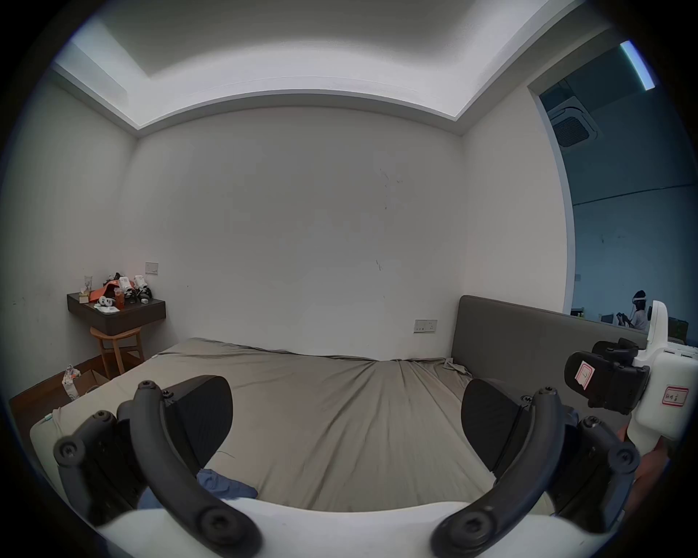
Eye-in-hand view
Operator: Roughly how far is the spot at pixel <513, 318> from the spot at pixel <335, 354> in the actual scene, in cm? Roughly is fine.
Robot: Close to 114 centimetres.
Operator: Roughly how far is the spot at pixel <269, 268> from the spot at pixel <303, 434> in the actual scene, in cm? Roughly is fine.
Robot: Close to 102 centimetres.
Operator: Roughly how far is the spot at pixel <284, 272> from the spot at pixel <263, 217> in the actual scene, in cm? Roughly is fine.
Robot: Close to 41 centimetres.
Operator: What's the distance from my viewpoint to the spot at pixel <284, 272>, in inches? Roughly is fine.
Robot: Estimated at 52 inches.
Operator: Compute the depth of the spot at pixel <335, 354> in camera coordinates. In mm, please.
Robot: Roughly 1375 millimetres.
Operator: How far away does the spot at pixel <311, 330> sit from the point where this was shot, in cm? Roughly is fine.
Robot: 135 centimetres or so.
